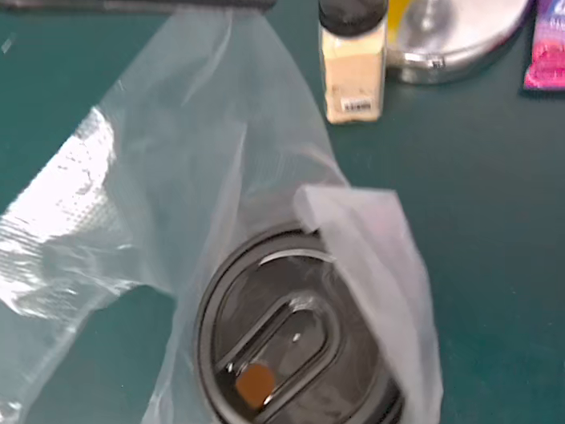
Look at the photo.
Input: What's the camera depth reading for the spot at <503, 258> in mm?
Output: 392 mm
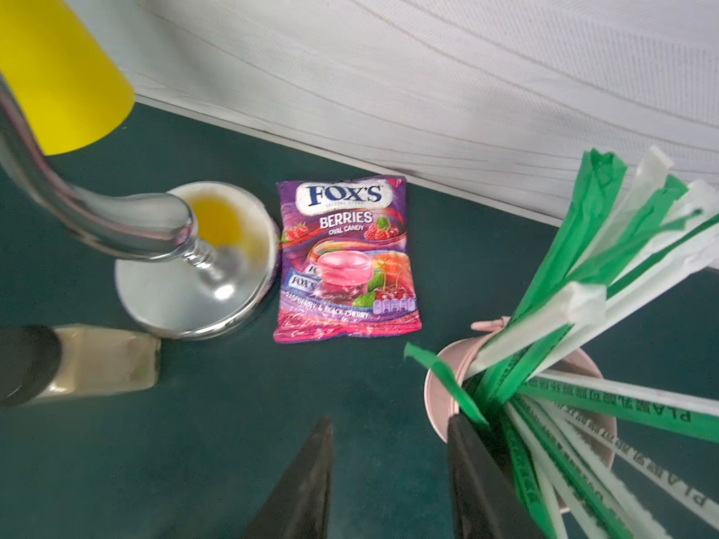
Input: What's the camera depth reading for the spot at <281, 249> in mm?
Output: 307 mm
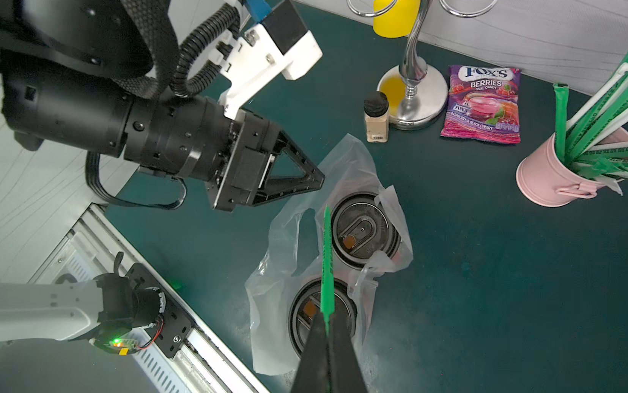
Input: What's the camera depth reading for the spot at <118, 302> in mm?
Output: 422 mm
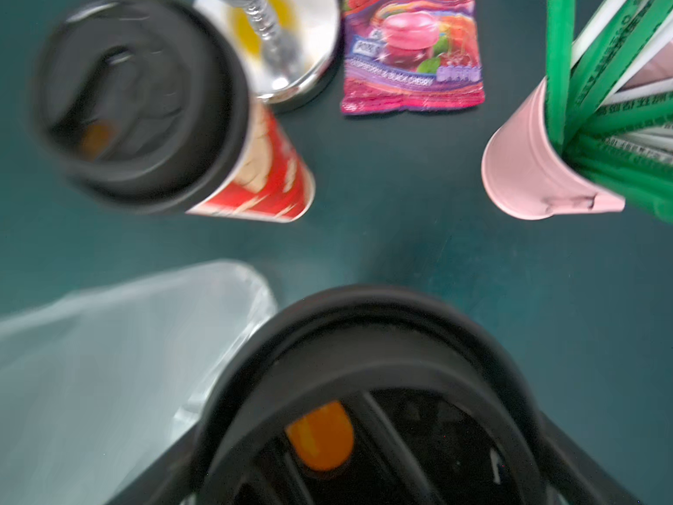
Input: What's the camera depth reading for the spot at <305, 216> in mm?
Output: 301 mm
